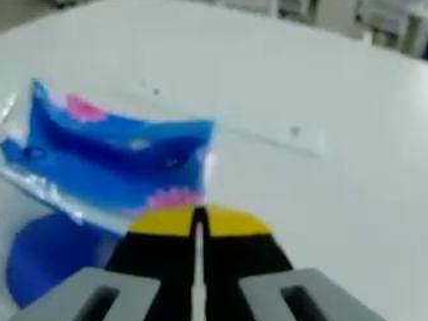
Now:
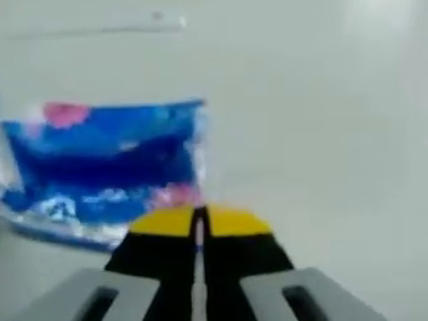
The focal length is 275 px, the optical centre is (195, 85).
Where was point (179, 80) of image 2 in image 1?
[323, 230]
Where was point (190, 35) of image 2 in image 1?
[327, 170]
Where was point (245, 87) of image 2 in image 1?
[373, 246]
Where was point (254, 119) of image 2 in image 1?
[376, 281]
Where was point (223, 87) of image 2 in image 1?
[357, 244]
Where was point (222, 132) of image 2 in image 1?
[354, 291]
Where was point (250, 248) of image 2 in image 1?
on the gripper
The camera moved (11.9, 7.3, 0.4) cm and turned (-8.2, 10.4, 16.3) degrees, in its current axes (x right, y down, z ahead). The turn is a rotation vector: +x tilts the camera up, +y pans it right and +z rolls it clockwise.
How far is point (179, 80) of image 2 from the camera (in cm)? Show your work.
Match in image 1: (323, 230)
Lens distortion: too large to triangulate
Estimated depth: about 23.8 cm
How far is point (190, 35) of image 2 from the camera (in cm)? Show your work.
Match in image 1: (327, 170)
Lens distortion: too large to triangulate
Estimated depth: about 30.4 cm
